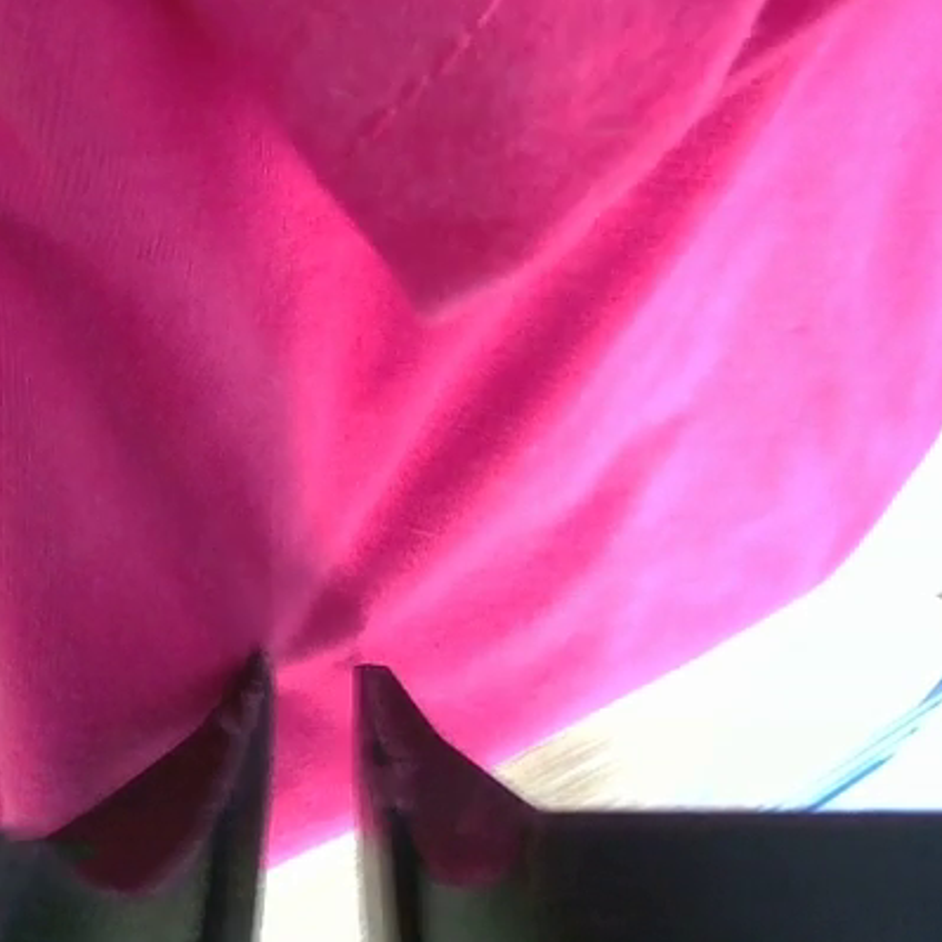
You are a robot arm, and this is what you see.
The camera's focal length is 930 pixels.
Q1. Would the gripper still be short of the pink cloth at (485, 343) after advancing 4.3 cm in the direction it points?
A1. no

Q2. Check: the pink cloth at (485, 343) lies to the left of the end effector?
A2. no

